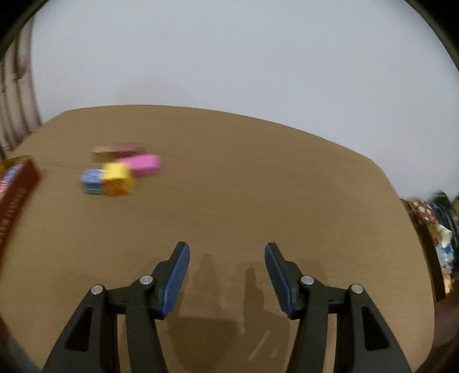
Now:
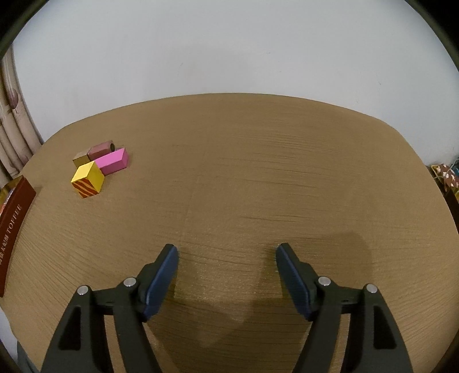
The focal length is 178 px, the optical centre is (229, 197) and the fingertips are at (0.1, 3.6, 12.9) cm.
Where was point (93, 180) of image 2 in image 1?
[125, 181]
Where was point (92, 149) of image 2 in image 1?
[118, 146]
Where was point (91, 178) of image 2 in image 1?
[123, 179]
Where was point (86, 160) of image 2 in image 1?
[111, 157]
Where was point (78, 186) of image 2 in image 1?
[106, 185]
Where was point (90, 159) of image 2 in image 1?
[116, 156]
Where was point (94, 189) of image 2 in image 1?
[122, 190]
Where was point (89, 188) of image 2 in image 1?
[117, 188]
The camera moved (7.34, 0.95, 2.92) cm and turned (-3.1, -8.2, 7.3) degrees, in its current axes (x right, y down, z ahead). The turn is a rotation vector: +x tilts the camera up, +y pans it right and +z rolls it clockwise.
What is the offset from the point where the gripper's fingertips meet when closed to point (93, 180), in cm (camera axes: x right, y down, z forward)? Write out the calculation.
Match in image 1: (125, 181)
Lens distortion: too large to triangulate
Depth ≈ 17.2 cm
Right of the camera ≈ -16.9 cm
Down from the camera ≈ -2.1 cm
Offset = (right, down, depth) − fingertips = (-16.9, -2.1, 17.2) − (0.1, 3.6, 12.9) = (-17.0, -5.7, 4.3) cm
Is that point where the fingertips would close? no
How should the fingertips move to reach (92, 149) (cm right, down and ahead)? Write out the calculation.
Match in image 1: (118, 146)
Lens distortion: too large to triangulate
Depth ≈ 20.6 cm
Right of the camera ≈ -21.1 cm
Down from the camera ≈ -7.4 cm
Offset = (right, down, depth) − fingertips = (-21.1, -7.4, 20.6) − (0.1, 3.6, 12.9) = (-21.2, -11.0, 7.7) cm
Is that point where the fingertips would close? no
